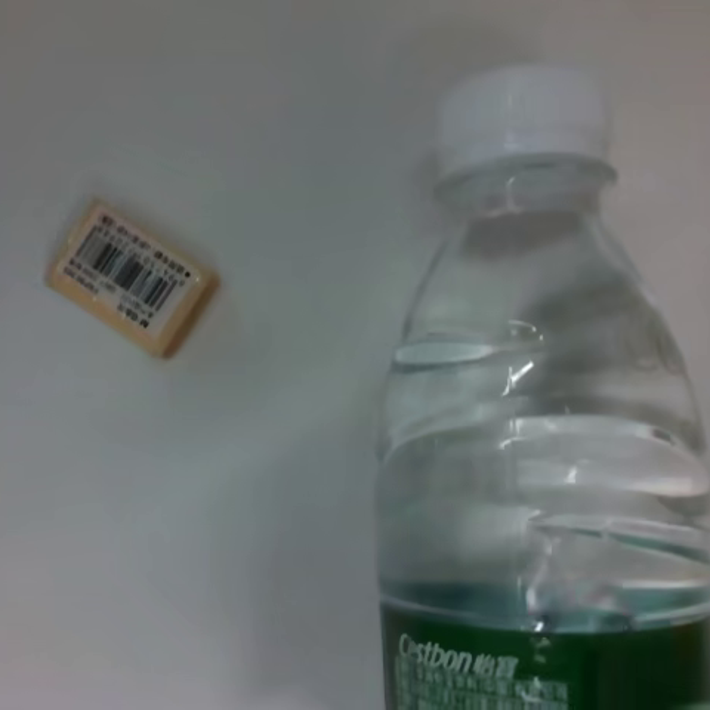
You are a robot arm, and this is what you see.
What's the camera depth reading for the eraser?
around 19.5 cm
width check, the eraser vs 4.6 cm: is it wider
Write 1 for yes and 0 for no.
0
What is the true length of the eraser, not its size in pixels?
around 3.3 cm
